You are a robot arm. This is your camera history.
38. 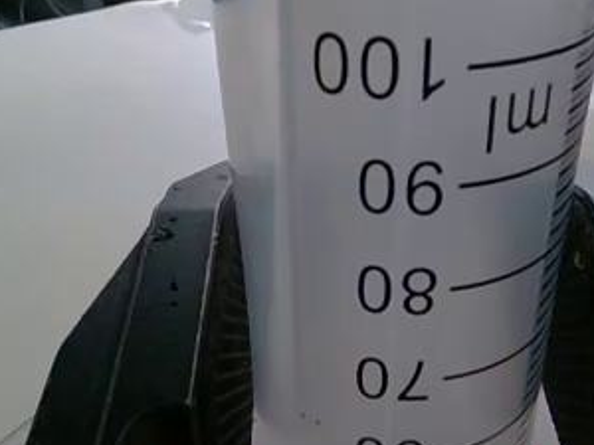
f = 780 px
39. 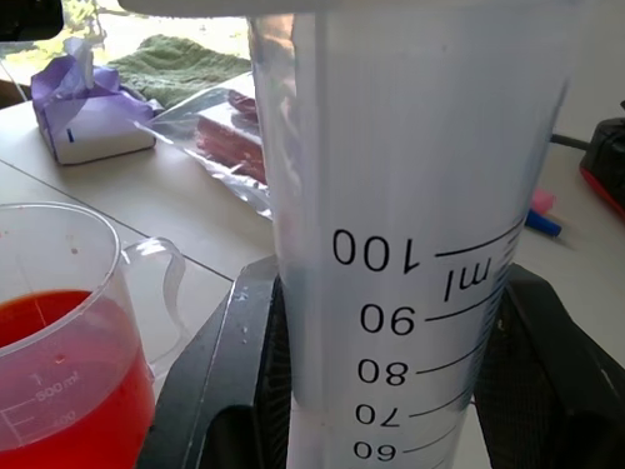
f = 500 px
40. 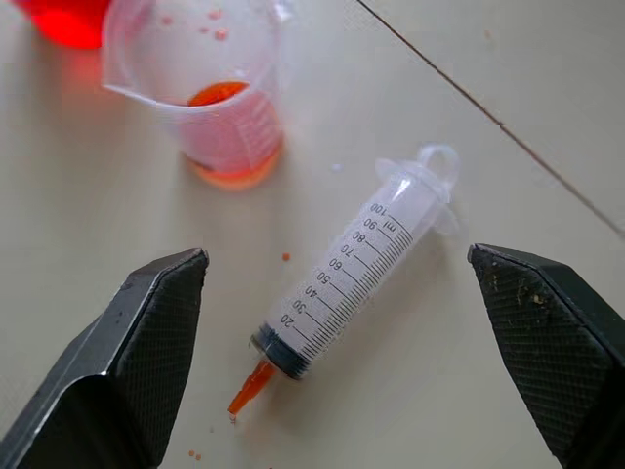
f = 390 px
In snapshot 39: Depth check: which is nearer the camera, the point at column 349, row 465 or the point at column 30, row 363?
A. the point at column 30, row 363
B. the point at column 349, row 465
B
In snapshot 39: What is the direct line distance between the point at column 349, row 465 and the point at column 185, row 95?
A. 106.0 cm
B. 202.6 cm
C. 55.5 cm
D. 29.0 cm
C
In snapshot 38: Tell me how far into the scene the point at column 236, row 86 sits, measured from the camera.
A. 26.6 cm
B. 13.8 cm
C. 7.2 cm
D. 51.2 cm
C
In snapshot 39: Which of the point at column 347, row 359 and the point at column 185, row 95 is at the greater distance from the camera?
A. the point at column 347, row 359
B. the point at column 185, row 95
B
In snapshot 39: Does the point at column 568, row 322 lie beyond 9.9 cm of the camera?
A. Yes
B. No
B
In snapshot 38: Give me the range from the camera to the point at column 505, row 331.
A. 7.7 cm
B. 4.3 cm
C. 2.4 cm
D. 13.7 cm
A
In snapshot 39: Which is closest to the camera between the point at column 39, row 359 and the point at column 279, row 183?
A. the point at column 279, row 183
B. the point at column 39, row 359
A
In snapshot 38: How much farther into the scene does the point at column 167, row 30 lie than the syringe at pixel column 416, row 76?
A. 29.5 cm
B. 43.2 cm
B
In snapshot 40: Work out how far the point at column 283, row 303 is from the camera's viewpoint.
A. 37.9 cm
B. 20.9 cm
B
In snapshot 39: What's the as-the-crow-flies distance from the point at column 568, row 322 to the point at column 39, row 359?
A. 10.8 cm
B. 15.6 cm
B
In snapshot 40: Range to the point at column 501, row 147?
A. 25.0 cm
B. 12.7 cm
A
